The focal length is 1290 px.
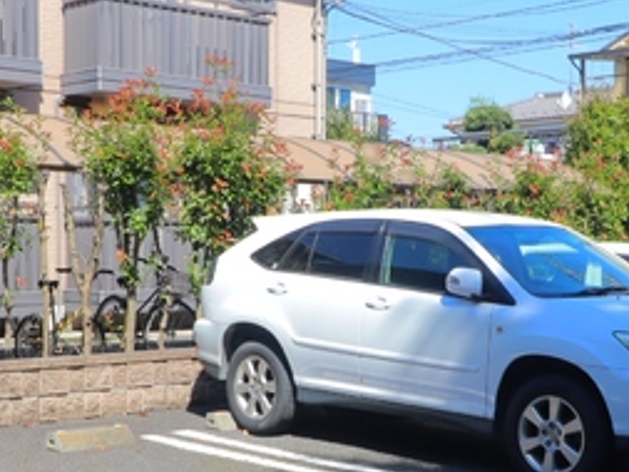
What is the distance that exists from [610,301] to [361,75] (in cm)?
5047

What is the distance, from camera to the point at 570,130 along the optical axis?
27760 millimetres

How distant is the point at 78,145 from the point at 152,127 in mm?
786

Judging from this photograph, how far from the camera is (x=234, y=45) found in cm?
1954

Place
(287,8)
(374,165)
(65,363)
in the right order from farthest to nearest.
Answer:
(287,8) → (374,165) → (65,363)

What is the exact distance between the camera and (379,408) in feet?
29.1

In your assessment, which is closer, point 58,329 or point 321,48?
point 58,329

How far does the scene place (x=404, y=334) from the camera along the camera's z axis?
28.4ft

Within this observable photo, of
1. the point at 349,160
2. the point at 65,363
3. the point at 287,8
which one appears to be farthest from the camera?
the point at 287,8

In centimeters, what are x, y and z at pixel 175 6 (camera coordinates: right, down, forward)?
(-199, -328, 1886)

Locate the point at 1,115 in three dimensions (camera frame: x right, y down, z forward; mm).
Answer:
(-2565, -979, 10761)

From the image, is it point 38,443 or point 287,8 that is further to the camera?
point 287,8

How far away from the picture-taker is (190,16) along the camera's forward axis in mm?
18987

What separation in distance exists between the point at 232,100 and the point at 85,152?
1445mm

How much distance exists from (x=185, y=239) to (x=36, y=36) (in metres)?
7.42

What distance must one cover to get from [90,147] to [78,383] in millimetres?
2044

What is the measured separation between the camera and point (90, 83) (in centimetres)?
1805

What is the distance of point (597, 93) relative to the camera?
29.1m

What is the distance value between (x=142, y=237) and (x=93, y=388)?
1.43 meters

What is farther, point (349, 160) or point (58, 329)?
point (349, 160)

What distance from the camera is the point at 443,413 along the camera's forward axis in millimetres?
8353

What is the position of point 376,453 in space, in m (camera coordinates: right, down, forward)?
(0.44, 1.55, 9.10)

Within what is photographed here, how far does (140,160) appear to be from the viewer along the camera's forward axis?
35.8 feet
